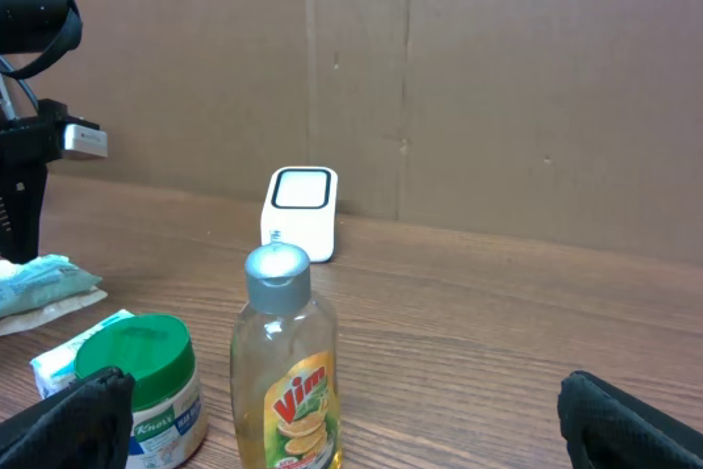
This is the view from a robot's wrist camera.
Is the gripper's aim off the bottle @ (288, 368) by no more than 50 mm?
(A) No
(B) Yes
(A)
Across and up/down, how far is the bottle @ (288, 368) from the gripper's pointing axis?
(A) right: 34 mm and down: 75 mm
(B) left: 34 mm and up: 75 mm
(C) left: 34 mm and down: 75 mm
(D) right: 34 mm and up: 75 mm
(C)
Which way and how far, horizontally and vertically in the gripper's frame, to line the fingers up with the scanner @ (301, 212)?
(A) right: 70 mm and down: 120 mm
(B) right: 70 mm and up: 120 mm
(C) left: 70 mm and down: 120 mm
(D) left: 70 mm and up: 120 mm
(C)
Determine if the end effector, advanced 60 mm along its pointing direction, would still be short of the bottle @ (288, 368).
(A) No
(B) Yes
(B)
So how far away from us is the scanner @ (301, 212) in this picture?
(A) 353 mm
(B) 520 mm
(B)
